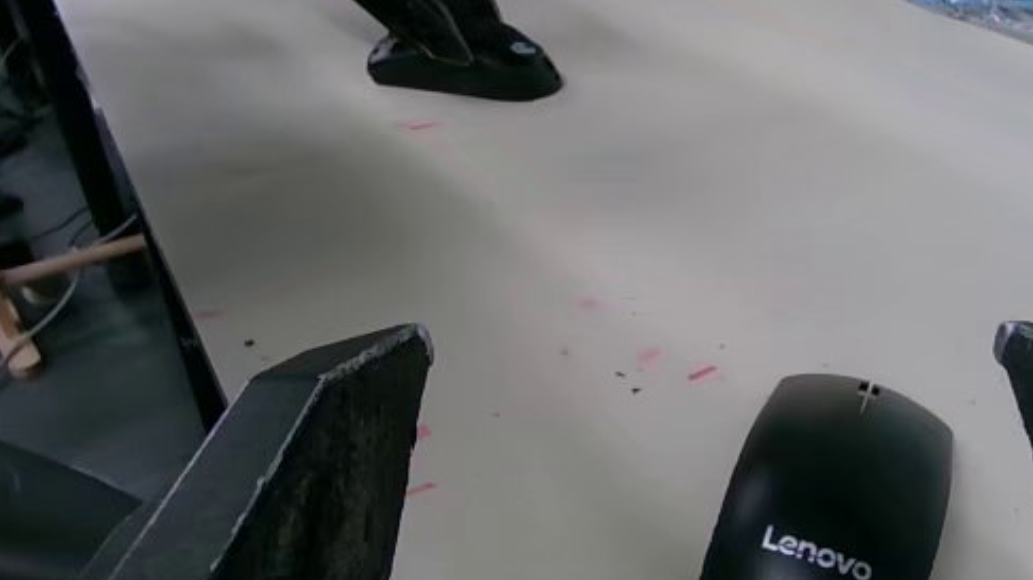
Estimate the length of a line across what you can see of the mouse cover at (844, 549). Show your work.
Actual size ≈ 5.1 cm
Endpoints: (720, 511), (929, 575)
Size in the image = sqrt((929 - 720)^2 + (575 - 511)^2) = 219 px
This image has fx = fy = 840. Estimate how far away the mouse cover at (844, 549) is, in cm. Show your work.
Distance from the camera = focal length * actual size / size in the image = 840 * 5.1 / 219 = 19.6 cm
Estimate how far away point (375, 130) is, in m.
0.407
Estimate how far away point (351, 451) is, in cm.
7.7
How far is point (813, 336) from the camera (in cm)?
29.4
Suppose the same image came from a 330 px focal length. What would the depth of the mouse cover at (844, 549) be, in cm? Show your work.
Distance from the camera = focal length * actual size / size in the image = 330 * 5.1 / 219 = 7.7 cm
